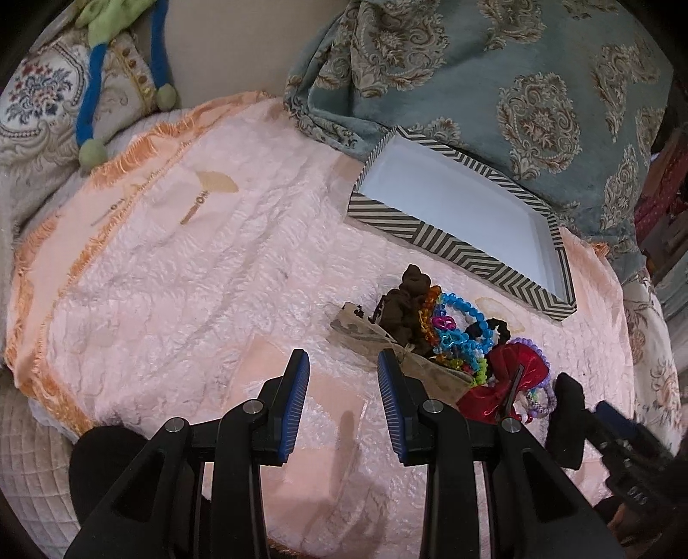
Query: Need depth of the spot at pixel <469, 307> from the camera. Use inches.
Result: Roughly 9.7 inches from the viewpoint.
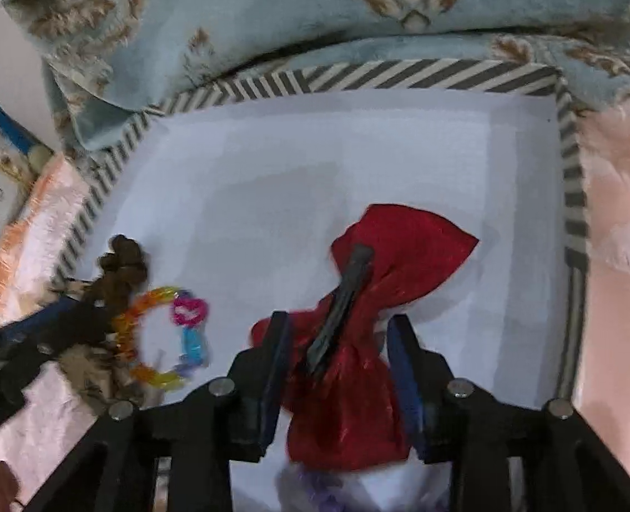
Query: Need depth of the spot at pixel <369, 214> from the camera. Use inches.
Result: Roughly 5.5 inches from the viewpoint.
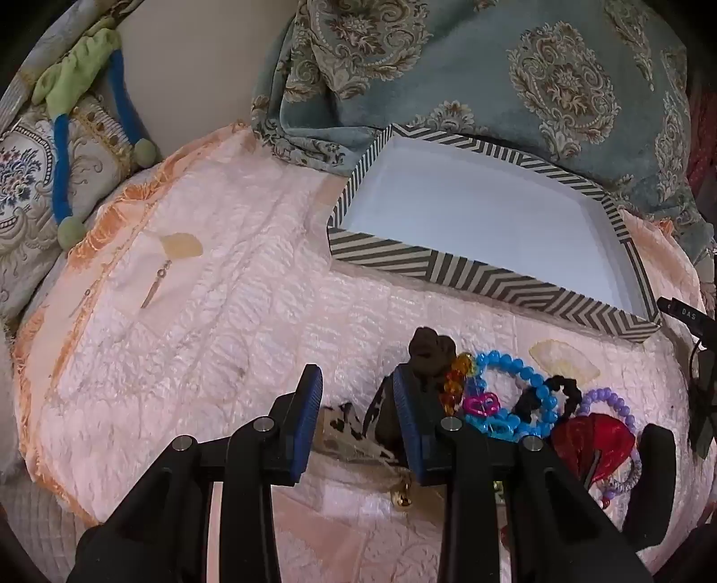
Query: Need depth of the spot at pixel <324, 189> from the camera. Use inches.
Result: Roughly 11.4 inches from the viewpoint.
